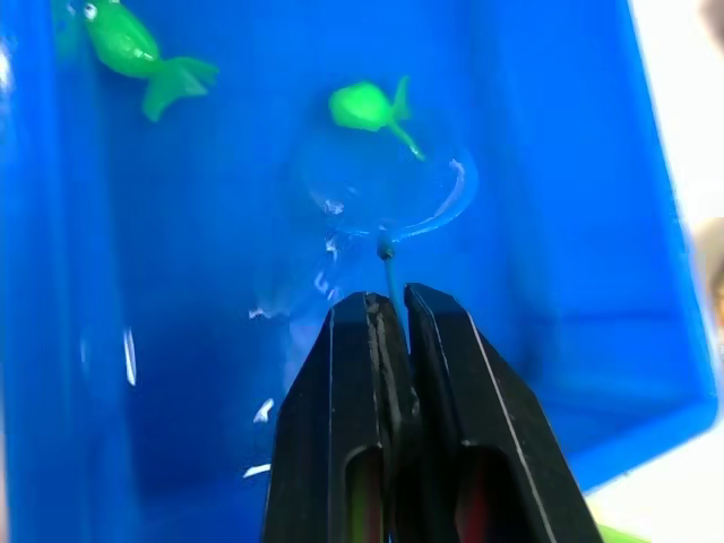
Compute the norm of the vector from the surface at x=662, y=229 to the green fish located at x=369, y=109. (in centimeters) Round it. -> 11 cm
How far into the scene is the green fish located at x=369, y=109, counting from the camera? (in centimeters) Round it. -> 16 cm
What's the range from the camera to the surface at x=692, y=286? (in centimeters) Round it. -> 16 cm
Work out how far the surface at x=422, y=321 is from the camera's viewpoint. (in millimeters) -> 75 mm
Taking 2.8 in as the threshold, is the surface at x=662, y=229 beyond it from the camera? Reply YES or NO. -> YES
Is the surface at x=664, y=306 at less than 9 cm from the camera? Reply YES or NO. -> NO
